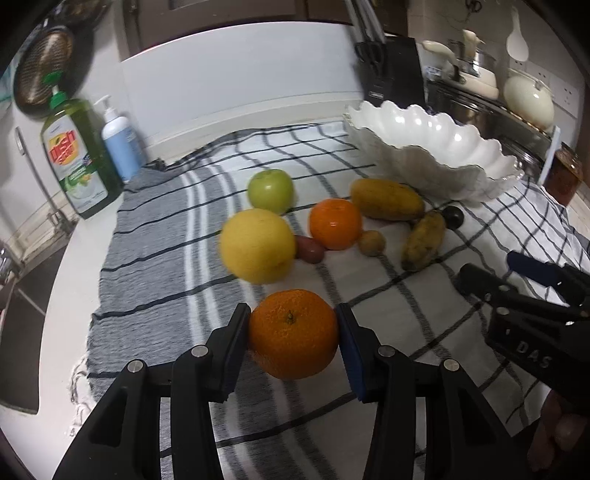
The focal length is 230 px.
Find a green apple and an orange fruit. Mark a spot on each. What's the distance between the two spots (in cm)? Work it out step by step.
Green apple: at (271, 190), depth ≈ 20.6 cm
Orange fruit: at (294, 327), depth ≈ 9.4 cm
Offset across the image ≈ 9.1 cm
Depth offset = 20.6 - 9.4 = 11.2 cm
Total distance = √(offset across the image² + depth offset²) = √(9.1² + 11.2²) = 14.4 cm
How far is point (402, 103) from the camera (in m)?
0.387
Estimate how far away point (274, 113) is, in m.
0.423
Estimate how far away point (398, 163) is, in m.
0.215
